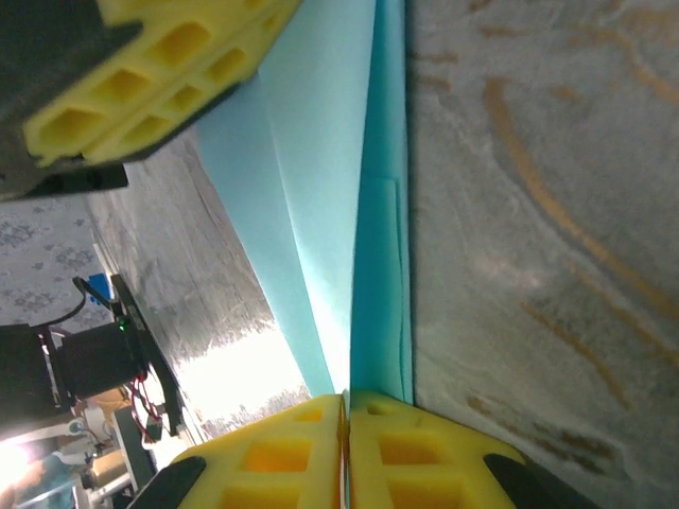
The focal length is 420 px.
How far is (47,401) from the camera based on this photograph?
338mm

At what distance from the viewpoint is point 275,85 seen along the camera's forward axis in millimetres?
90

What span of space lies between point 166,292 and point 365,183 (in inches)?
8.96

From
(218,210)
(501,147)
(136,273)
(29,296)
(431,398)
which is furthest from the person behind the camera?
(29,296)

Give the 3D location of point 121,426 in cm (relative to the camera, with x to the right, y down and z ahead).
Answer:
(-38.9, 30.5, 72.7)

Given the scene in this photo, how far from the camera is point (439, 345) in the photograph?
0.241 feet

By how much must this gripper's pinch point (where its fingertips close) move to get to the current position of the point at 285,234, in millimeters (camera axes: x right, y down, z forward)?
(-15, -40, 10)

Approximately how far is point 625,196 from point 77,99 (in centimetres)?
7.8

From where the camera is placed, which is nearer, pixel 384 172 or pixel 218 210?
pixel 384 172

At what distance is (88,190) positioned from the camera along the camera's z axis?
11.7 centimetres

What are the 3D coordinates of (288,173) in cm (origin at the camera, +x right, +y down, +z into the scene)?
(-1.2, -1.8, 9.3)

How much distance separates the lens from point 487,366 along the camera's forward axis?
6.6cm

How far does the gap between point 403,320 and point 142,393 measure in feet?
1.387

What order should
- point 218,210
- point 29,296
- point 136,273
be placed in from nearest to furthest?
point 218,210 → point 136,273 → point 29,296

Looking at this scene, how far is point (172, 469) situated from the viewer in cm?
6.1

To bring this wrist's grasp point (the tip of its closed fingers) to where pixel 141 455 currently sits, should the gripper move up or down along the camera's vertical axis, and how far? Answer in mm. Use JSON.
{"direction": "down", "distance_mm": 308}

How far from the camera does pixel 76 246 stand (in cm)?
63.0

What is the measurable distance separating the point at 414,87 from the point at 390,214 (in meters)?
0.021

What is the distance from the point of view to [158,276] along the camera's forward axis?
27.4 cm

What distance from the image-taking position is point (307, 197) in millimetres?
89

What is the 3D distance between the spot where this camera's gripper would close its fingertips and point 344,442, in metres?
0.012

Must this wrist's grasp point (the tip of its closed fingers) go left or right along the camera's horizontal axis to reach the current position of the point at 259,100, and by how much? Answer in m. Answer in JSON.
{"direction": "left", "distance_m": 0.020}

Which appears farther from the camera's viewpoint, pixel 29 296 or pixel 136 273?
pixel 29 296

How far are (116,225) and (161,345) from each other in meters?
0.135

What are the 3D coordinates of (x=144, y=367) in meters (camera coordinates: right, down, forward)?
(-0.185, 0.106, 0.389)

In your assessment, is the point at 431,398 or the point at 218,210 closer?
the point at 431,398

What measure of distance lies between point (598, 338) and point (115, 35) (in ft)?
0.246
